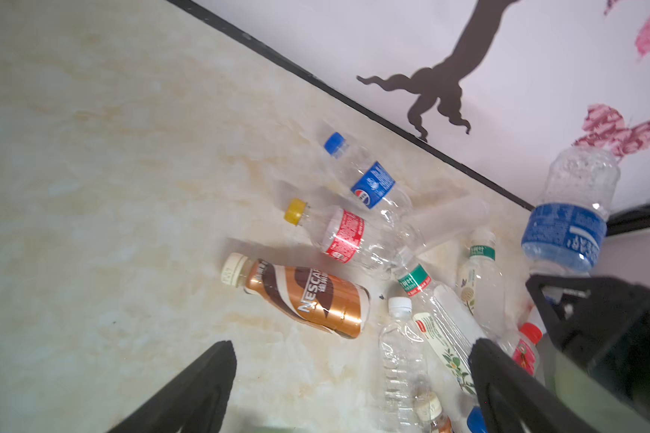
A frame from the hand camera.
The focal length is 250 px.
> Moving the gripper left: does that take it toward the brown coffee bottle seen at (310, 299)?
Yes
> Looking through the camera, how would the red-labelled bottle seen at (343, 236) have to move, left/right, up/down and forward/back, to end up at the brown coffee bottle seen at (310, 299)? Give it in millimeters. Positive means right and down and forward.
(-34, 59, -38)
